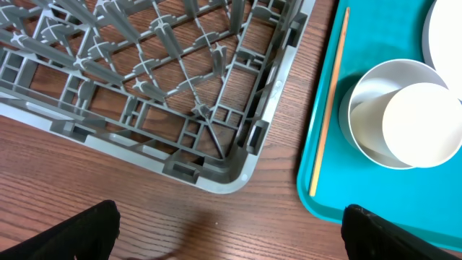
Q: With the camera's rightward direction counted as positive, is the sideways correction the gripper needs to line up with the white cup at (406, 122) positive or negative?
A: positive
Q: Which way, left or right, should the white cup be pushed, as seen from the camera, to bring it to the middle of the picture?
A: left
